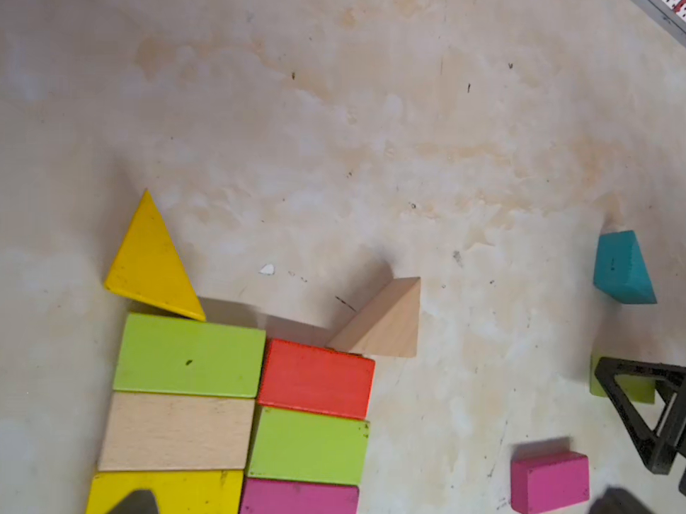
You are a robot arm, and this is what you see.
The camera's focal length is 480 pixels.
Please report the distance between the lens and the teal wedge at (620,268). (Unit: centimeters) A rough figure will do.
35 cm
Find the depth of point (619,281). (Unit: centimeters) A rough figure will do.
35 cm
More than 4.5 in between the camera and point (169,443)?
Yes
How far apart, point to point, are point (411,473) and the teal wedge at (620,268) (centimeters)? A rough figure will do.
21 cm
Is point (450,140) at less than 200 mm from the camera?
No
